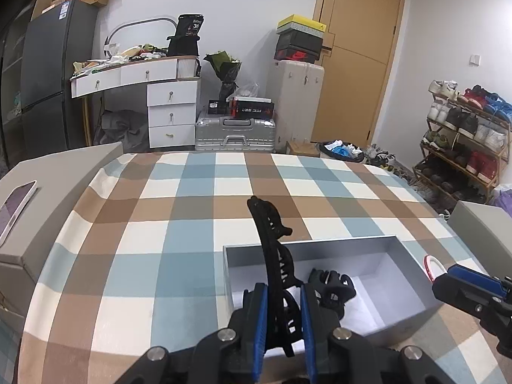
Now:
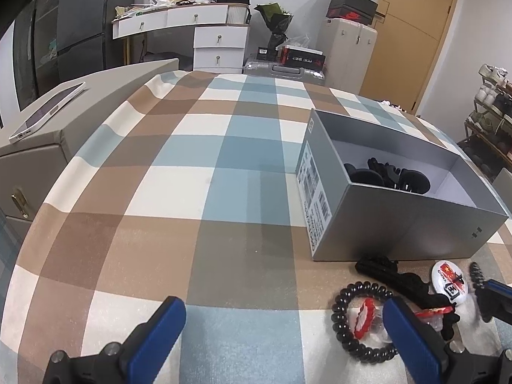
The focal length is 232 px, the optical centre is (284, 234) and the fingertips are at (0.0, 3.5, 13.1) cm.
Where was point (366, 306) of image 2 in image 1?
out of view
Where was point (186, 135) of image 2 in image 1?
[128, 255]
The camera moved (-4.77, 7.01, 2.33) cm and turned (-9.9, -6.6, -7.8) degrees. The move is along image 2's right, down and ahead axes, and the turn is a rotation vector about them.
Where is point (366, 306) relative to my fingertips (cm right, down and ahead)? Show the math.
Same point in image 1: out of view, so can't triangulate
Depth by eye ≈ 11.6 cm
Right of the camera ≈ 4.5 cm
Down from the camera ≈ 3.9 cm
From the fingertips = (right, down, depth) - fingertips = (4.5, 3.9, 11.6) - (0.0, 3.5, 13.1) = (4.5, 0.4, -1.5) cm
Is that point where the fingertips would close? maybe
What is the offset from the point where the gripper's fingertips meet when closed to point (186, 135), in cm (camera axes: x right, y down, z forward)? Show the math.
Same point in image 1: (128, 255)
Lens distortion: too large to triangulate
Depth by eye ≈ 22.6 cm
Right of the camera ≈ -10.9 cm
Down from the camera ≈ -11.0 cm
From the fingertips = (right, down, depth) - fingertips = (-10.9, -11.0, 22.6) - (0.0, 3.5, 13.1) = (-10.9, -14.5, 9.5) cm
Is that point where the fingertips would close? no
